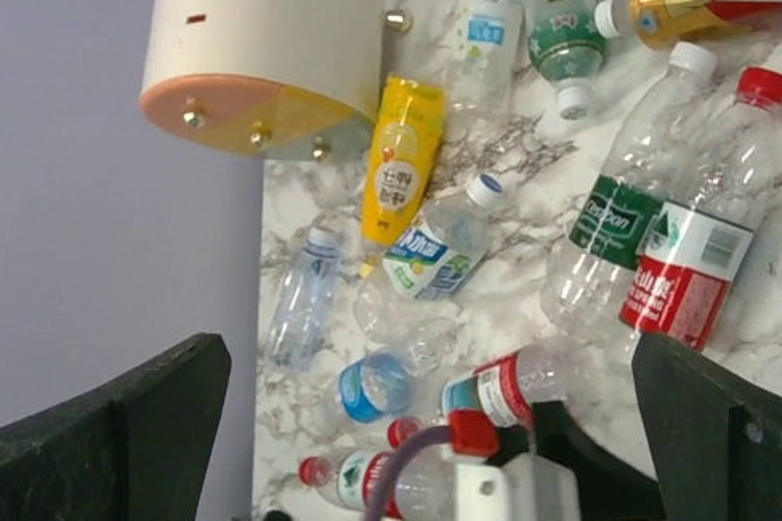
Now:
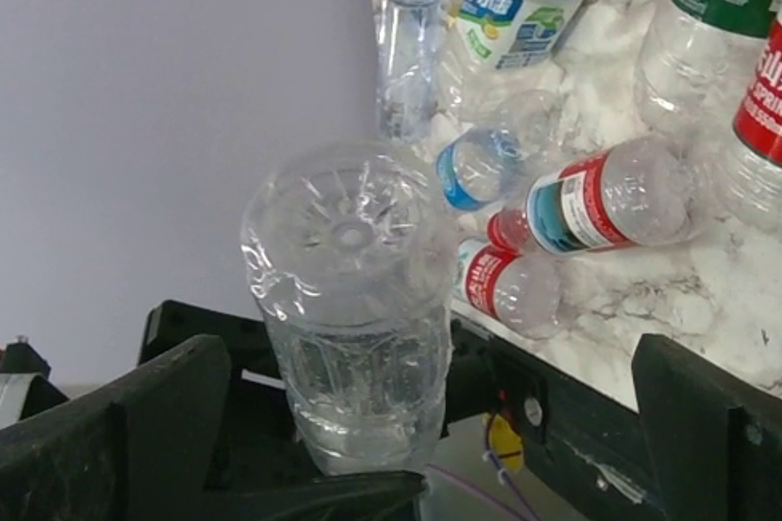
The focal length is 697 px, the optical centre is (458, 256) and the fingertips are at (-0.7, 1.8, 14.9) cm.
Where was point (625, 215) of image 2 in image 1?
[536, 392]
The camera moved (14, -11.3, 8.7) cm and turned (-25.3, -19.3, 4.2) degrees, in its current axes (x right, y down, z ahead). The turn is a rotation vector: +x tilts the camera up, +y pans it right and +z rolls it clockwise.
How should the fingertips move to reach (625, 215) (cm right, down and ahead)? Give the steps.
In image 1: (536, 392)
Lens distortion: small
Corrected for the turn = (536, 392) rotated by (25.3, 19.3, -4.2) degrees = (800, 57)
Parallax in x = 800 − 625 = 175 px
Pixels from centre = 800 − 458 = 342 px
Depth = (focal length × move right − pixels from centre × move ahead) ÷ parallax = (697 × 14 − 342 × 8.7) ÷ 175 = (9758 − 2975.4) ÷ 175 = 6782.6 ÷ 175 = 38.8 cm
Right of the camera = (x − centre x) × depth ÷ focal length = (625 − 458) × 38.8 ÷ 697 = 9.3 cm
Down from the camera = (y − centre y) × depth ÷ focal length = (215 − 256) × 38.8 ÷ 697 = -2.3 cm
From the fingertips = (right, down, depth) − fingertips = (9.3, -2.3, 38.8) − (-0.7, 1.8, 14.9) = (10.0, -4.1, 23.9) cm
Is that point where the fingertips would close? no
